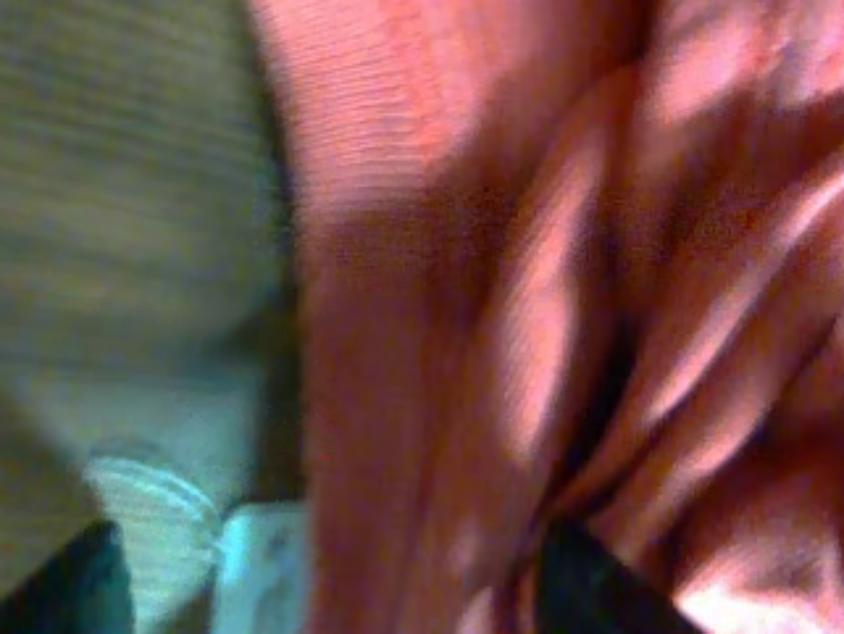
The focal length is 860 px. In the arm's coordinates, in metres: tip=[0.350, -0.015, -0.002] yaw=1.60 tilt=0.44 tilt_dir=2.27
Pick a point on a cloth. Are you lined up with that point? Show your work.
Cloth: pixel (724, 53)
Going straight down, the gripper lands at: (304, 523)
Offset right in the picture ~ 0.050 m
Offset up in the picture ~ 0.058 m
Picture right, in the arm's axes = (cos(yaw), sin(yaw)) = (cos(1.60), sin(1.60)) = (-0.029, 1.000)
Picture up, in the arm's axes = (-sin(yaw), cos(yaw)) = (-1.000, -0.029)
Move = offset right * picture right + offset up * picture up = 0.050 * (-0.029, 1.000) + 0.058 * (-1.000, -0.029) = (-0.059, 0.048) m
Target = tip + move = (0.350, -0.015) + (-0.059, 0.048) = (0.291, 0.033) m
Length of the move = sqrt((-0.059)**2 + 0.048**2) = 0.076 m
Lined up (within 0.02 m)? 0.076 >= 0.02, so no
